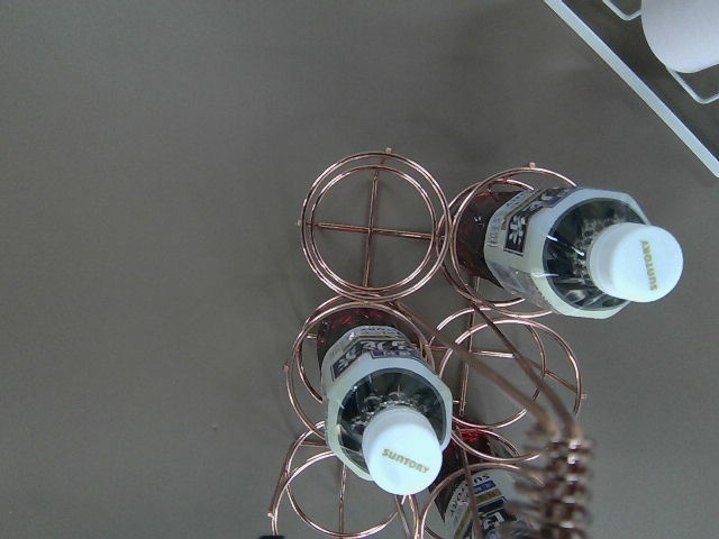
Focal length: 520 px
How far is the basket seen at 372,230 from where the picture was taken?
Answer:
The camera is 43.4 cm from the basket seen at 372,230.
From where the camera sits, does the spot at 5,368 lie nearer than the spot at 606,229?
Answer:
No
What's nearer the camera in this picture, the spot at 526,268 or the spot at 220,248?
Answer:
Pretty sure it's the spot at 526,268.
From this vantage point, how far off is the spot at 517,55?
Answer:
Depth: 43.1 cm.
